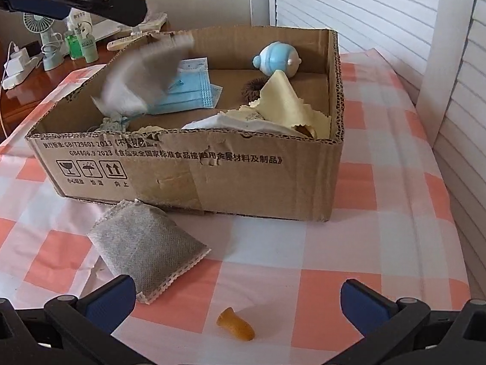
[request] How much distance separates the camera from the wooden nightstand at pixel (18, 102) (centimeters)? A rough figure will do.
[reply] 60 cm
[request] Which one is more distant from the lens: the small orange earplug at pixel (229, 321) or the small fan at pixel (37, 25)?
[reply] The small fan
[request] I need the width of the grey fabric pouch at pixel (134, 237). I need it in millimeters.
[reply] 59 mm
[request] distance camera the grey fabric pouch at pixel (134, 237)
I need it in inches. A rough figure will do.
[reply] 9 in
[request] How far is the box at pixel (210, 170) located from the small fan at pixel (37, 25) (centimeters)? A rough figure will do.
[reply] 81 cm
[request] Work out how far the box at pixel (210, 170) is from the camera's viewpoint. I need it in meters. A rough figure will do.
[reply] 0.21 m
